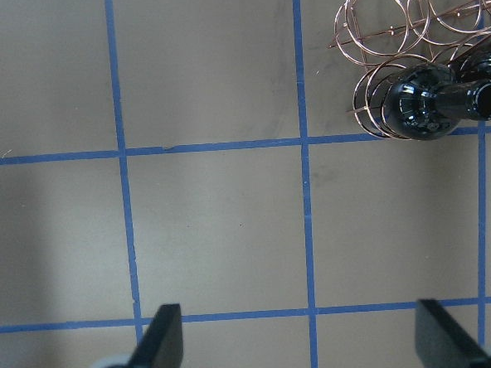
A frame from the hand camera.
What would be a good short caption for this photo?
Dark bottles in a wire rack on a gridded surface

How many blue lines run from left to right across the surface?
Two

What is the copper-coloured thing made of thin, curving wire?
A wire rack

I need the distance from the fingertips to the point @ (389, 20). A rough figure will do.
441mm

